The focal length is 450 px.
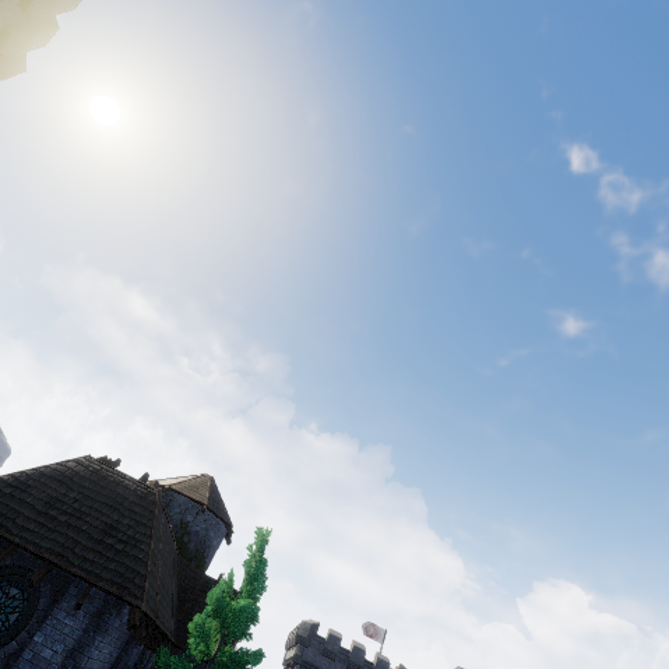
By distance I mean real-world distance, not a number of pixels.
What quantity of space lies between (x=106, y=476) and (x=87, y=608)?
4.42 meters

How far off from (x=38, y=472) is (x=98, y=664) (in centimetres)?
606

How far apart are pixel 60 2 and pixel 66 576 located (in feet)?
56.6

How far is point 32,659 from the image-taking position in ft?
40.8

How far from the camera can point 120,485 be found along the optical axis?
1657cm

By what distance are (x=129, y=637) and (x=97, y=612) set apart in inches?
122

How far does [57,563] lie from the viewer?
1338cm

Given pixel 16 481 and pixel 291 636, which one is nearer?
pixel 16 481

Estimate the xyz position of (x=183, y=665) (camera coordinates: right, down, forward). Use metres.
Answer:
(-4.45, 9.84, 14.63)

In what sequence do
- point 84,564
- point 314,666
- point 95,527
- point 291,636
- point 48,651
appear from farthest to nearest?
point 291,636 > point 314,666 > point 95,527 > point 84,564 > point 48,651

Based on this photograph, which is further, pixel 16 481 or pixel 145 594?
pixel 16 481

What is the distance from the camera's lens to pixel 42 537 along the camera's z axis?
13.9 meters

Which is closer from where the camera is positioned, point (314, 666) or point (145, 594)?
point (145, 594)

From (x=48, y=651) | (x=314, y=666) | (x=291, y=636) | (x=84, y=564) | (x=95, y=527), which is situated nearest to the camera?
(x=48, y=651)

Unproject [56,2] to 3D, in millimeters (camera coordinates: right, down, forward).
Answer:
(-8568, -10407, 13484)

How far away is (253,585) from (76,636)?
19.4ft

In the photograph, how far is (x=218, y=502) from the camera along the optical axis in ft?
94.3

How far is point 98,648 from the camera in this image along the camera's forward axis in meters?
13.0

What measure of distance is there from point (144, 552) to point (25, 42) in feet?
56.8

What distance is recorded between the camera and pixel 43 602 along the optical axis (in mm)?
13340

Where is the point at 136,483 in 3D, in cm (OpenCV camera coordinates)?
(-697, 518, 1684)

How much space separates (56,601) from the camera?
13438 mm

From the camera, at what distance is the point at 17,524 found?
552 inches
